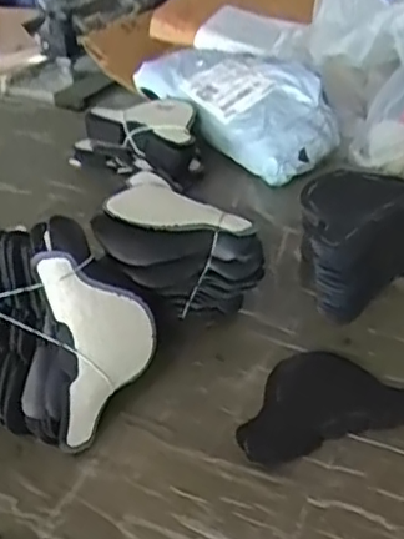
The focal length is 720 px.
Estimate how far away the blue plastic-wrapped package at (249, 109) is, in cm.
84.3
